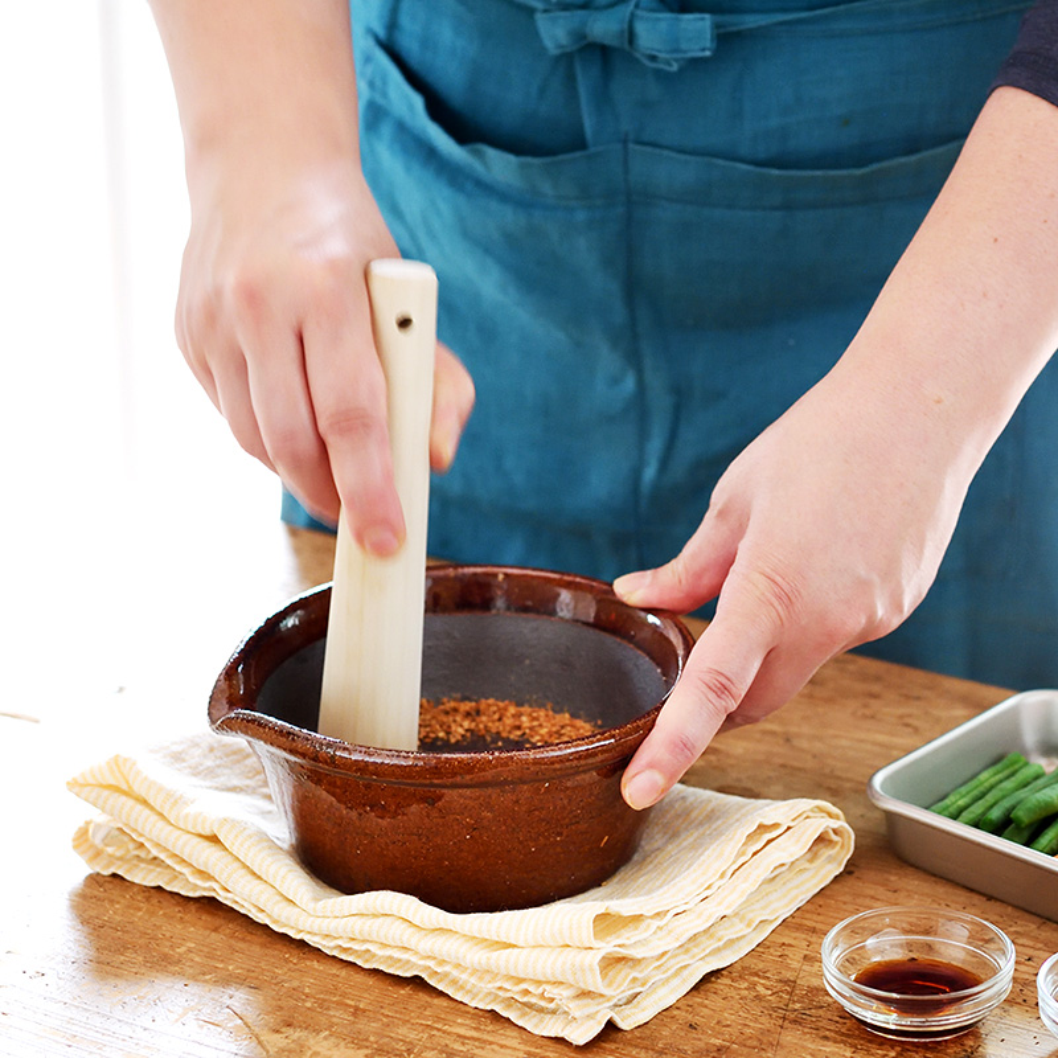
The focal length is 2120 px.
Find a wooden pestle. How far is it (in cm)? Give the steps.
Pixel: (390, 581)
Edge pixels: (366, 743), (414, 263)
Size in pixels = sqrt((414 - 366)^2 + (743 - 263)^2) = 482 px
True size: about 16.5 cm
Distance = focal length * true size / size in pixels = 2120 * 16.5 / 482 = 72.6 cm
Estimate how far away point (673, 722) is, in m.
0.688
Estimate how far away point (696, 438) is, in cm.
97.4
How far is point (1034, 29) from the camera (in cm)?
74.2
